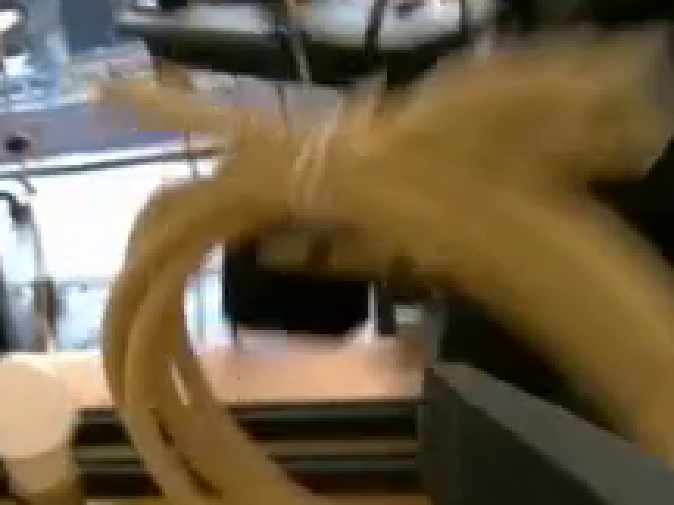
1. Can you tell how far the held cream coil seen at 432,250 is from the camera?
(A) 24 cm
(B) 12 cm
A
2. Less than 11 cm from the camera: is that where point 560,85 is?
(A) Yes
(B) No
B
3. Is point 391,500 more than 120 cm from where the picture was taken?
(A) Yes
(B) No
B
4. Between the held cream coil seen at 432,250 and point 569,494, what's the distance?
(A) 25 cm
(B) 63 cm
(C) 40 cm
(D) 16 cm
D
